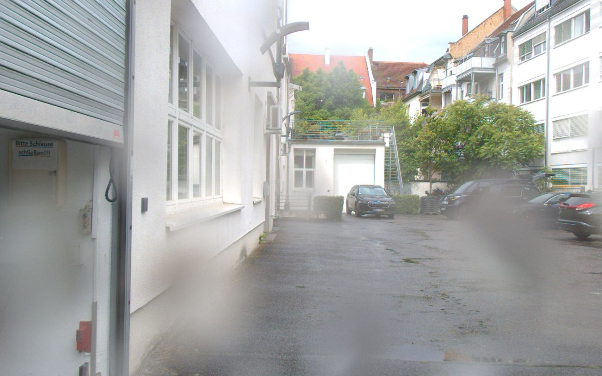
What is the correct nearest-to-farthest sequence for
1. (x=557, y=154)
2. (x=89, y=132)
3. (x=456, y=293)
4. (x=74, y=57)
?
1. (x=74, y=57)
2. (x=89, y=132)
3. (x=456, y=293)
4. (x=557, y=154)

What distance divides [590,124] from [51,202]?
3627cm

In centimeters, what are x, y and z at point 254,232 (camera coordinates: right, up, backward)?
(-97, -89, -1197)

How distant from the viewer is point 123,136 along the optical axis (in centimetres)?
375

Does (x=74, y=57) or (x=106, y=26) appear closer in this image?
(x=74, y=57)

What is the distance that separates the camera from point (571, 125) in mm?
36563

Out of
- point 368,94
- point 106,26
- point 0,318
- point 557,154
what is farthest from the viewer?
point 368,94

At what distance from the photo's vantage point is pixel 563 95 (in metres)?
37.4

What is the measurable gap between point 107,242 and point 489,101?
47.2 m

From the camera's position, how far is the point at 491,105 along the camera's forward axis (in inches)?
1589

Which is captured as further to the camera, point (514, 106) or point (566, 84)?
point (514, 106)

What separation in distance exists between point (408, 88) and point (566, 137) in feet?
101

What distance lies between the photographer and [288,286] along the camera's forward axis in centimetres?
795

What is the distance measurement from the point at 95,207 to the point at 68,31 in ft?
4.27

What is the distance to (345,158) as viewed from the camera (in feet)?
111

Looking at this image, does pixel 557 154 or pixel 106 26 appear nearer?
pixel 106 26

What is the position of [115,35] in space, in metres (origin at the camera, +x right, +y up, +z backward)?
(-1.15, 0.90, -3.52)

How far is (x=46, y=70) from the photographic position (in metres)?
2.68

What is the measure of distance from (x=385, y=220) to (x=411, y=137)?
2166 centimetres

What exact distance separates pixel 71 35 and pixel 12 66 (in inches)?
23.4

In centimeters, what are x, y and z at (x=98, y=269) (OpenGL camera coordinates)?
(-135, -52, -379)

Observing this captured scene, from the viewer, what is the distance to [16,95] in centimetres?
239

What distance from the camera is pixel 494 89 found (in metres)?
47.8
